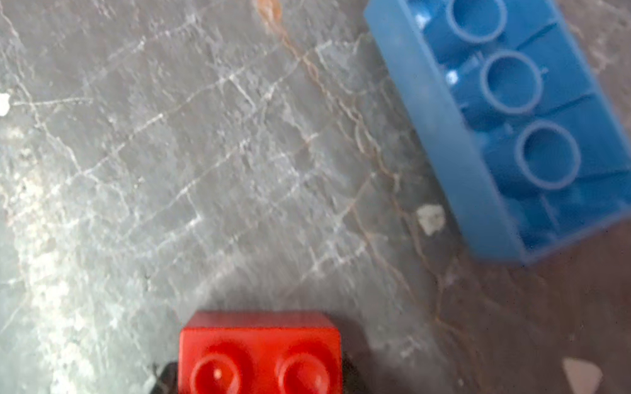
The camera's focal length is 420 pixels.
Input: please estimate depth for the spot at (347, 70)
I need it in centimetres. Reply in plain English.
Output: The spot at (347, 70) appears at a camera distance of 11.4 cm.
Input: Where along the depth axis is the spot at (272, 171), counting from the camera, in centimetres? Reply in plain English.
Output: From where the picture was taken, the spot at (272, 171) is about 10.8 cm away.
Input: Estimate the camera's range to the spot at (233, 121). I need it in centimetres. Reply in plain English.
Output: The spot at (233, 121) lies at roughly 10.7 cm from the camera.
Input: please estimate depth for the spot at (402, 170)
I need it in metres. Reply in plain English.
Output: The estimated depth of the spot at (402, 170) from the camera is 0.114 m.
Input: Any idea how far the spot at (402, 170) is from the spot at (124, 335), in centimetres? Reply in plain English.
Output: The spot at (402, 170) and the spot at (124, 335) sit about 7.8 cm from each other.
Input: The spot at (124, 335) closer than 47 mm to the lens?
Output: Nope
